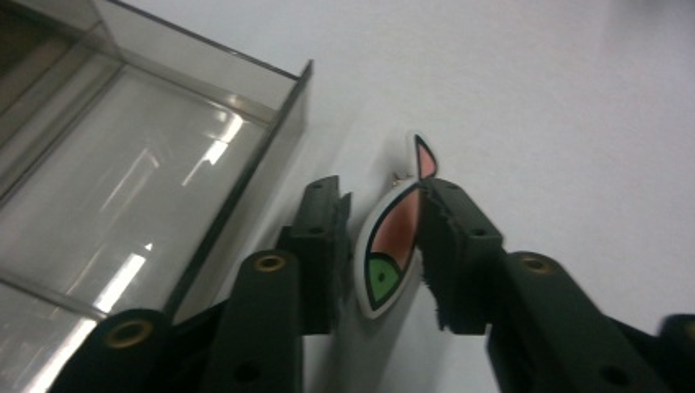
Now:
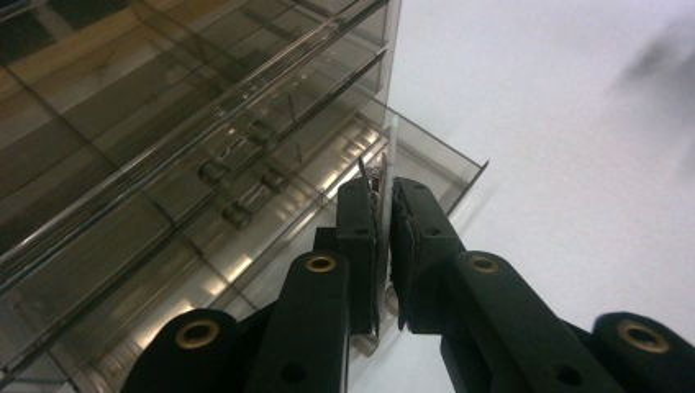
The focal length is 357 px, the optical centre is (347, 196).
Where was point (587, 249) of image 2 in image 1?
[521, 196]
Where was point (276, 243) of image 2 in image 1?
out of view
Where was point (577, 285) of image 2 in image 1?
hidden
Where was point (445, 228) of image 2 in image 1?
on the gripper
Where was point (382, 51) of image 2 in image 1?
out of view
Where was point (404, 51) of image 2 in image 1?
out of view
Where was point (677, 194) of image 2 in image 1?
[616, 74]
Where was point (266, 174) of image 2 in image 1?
out of view
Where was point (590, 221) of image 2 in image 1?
[515, 145]
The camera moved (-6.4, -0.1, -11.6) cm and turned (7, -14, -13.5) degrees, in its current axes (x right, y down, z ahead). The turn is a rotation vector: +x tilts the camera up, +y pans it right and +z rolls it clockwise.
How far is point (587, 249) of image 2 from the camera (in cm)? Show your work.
Match in image 1: (521, 196)
Lens distortion: small
With the camera's turn undone = (521, 196) rotated by (-7, 14, 13.5) degrees = (638, 304)
Parallax in y = 304 - 249 = 55 px
Pixels from centre = 304 - 196 = 108 px
Depth = (focal length * move down - pixels from centre * move ahead) / parallax = (357 * (-0.1) - 108 * (-11.6)) / 55 = (-35.7 - (-1252.8)) / 55 = 1217.1 / 55 = 22.1 cm
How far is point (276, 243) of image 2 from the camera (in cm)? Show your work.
Match in image 1: out of view, so can't triangulate
Depth by eye ~ 21.6 cm
